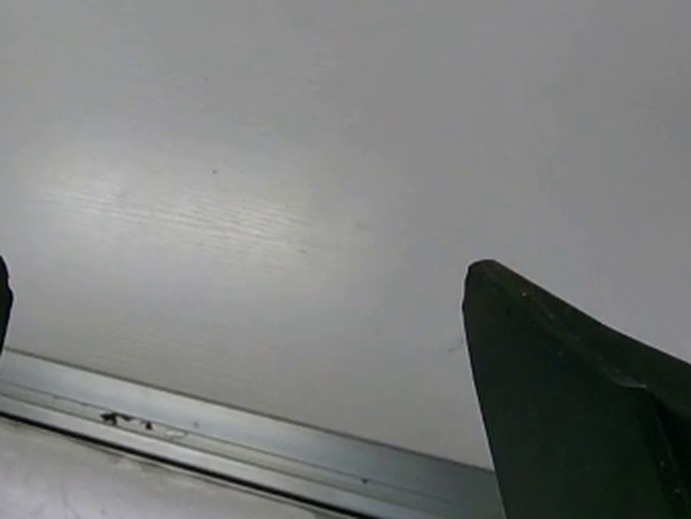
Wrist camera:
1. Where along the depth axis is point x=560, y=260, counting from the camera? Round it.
Approx. 0.46 m
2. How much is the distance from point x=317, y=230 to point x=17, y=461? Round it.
Approx. 0.24 m
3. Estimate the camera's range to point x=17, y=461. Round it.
Approx. 0.49 m
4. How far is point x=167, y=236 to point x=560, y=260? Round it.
Approx. 0.23 m
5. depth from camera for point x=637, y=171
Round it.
Approx. 0.46 m
